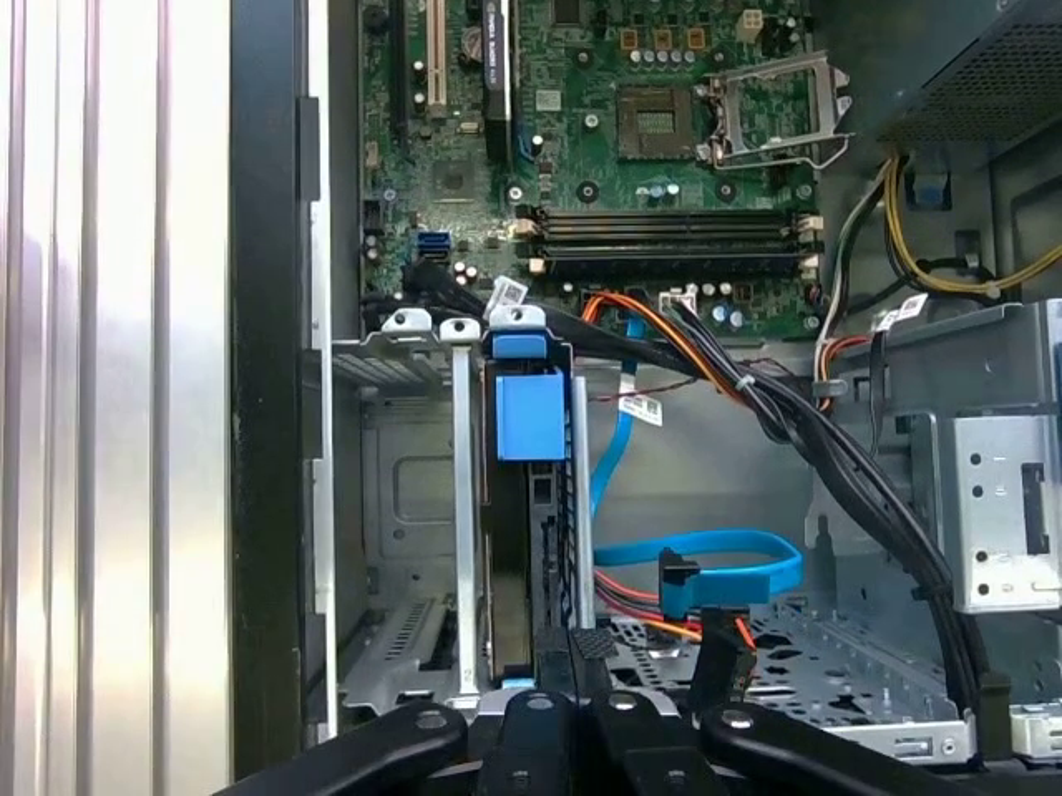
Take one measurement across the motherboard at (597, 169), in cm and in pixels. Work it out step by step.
Real size ≈ 24.3 cm
Endpoints: (364, 169), (815, 169)
Apparent size = 815 - 364 = 451 px
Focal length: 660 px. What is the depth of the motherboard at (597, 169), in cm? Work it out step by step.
Depth = focal length * real size / apparent size = 660 * 24.3 / 451 = 35.6 cm
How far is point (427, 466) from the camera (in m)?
0.35
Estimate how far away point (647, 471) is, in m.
0.36
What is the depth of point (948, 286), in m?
0.32
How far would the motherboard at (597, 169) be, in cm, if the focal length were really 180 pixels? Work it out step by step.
Depth = focal length * real size / apparent size = 180 * 24.3 / 451 = 9.7 cm
